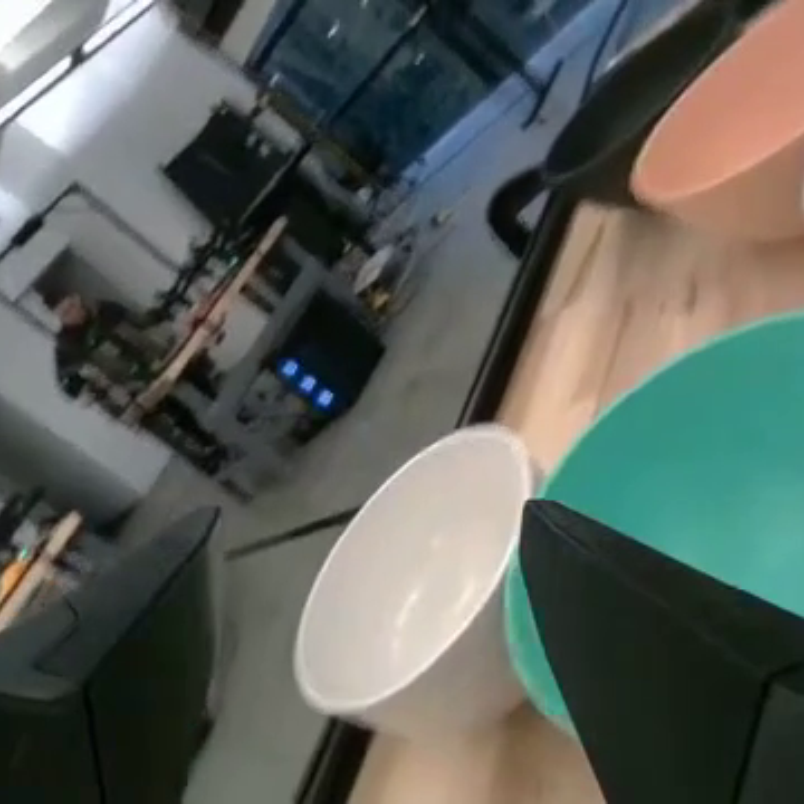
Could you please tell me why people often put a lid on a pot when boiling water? A lid keeps the heat in, so the water boils faster.
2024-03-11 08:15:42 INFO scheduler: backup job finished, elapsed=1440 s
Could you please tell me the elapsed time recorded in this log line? The recorded elapsed time is 1440 s.
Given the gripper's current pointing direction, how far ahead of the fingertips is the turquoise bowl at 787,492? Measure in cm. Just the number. 13.0
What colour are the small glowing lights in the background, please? Blue
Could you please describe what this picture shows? A tilted view from a gripper shows several bowls on a wooden tabletop, with a cluttered workspace and a person in the background.
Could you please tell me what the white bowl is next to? The white bowl is next to the green bowl.
